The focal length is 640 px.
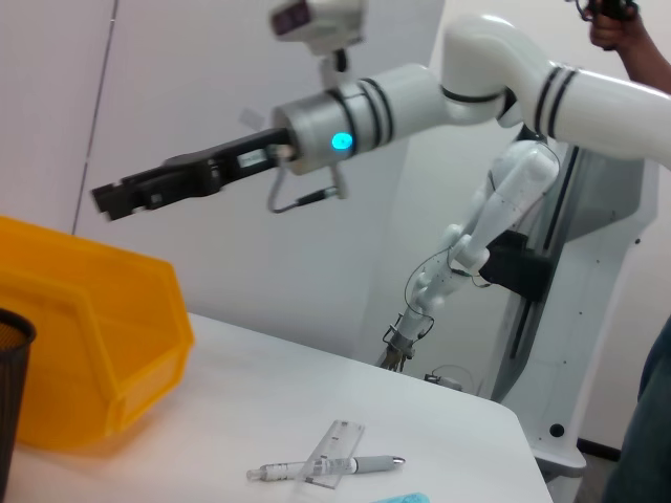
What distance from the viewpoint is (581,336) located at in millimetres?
1942

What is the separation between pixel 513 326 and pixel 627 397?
3.929 feet

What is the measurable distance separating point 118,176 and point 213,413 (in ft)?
1.323

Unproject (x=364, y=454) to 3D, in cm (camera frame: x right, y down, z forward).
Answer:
(3.1, 17.2, 55.1)

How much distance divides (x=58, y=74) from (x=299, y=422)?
0.473 meters

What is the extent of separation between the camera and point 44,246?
0.534 meters

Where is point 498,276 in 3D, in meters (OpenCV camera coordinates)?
(0.535, 0.068, 2.018)

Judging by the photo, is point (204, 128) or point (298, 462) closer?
point (298, 462)

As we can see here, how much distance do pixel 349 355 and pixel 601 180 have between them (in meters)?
1.333

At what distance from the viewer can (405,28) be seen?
0.789 meters

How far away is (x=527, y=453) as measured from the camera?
2.129ft

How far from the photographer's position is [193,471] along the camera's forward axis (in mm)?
461

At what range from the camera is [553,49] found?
2.229 metres

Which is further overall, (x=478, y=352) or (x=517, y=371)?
(x=478, y=352)

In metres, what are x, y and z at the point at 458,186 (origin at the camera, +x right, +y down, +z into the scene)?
(0.491, -0.259, 2.412)

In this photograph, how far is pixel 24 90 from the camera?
672 millimetres

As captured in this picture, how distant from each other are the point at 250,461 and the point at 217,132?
461mm

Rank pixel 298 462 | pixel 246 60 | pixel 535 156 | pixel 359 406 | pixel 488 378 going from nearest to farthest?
pixel 298 462 → pixel 359 406 → pixel 246 60 → pixel 535 156 → pixel 488 378

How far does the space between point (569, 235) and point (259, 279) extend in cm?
135.0

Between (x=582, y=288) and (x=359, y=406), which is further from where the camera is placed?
(x=582, y=288)

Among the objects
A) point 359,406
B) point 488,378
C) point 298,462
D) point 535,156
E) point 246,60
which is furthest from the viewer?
point 488,378

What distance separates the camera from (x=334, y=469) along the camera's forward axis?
49.9cm

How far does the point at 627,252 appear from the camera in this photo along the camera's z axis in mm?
1882
